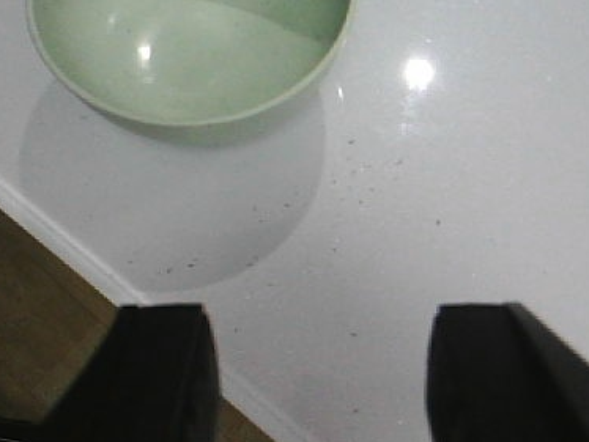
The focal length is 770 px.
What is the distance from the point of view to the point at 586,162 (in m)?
0.347

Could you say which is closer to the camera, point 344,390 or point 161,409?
point 161,409

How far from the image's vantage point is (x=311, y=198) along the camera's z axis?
1.115ft

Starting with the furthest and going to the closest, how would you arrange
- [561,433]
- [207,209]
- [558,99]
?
[558,99] → [207,209] → [561,433]

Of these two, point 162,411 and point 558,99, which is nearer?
point 162,411

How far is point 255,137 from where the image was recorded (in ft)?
1.149

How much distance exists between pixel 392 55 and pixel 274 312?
0.137 m

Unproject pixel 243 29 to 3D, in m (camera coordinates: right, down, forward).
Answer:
(-0.024, -0.089, 0.355)

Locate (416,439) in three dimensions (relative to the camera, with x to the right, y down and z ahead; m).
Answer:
(0.047, 0.083, 0.304)

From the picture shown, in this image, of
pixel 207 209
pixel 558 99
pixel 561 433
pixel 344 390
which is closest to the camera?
pixel 561 433

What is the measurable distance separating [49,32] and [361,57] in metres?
0.144

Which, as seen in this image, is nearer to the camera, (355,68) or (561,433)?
(561,433)

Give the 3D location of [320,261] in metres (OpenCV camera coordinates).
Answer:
(0.011, 0.017, 0.330)

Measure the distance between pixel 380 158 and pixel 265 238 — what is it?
0.064m

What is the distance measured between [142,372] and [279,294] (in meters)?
0.228

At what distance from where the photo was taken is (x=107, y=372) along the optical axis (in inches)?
3.82

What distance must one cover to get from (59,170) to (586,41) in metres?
0.256

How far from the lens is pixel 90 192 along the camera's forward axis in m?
0.340

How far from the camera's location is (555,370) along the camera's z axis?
92mm

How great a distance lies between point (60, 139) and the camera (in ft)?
1.148

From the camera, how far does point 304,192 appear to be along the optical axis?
34.1 centimetres

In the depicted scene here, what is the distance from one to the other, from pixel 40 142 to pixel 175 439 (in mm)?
288

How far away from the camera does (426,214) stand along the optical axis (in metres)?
0.338
